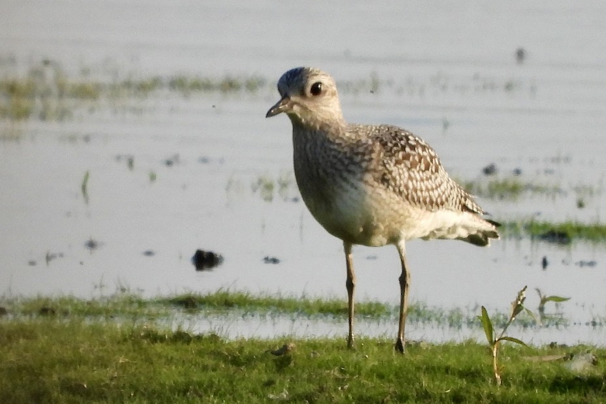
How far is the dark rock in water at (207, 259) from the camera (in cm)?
1634.4
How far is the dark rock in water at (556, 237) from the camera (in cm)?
1806.2
